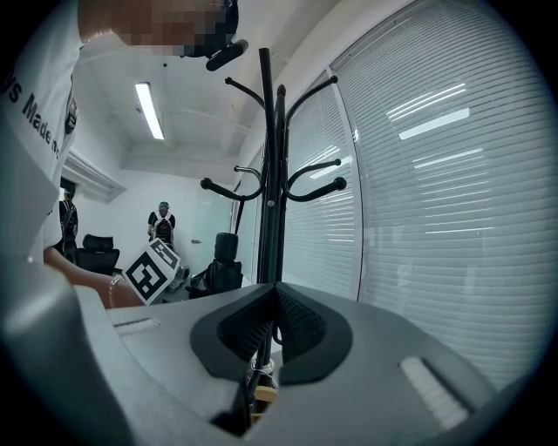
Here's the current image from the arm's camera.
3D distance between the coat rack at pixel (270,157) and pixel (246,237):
1990mm
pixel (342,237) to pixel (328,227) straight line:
107mm
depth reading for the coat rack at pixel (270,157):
281mm
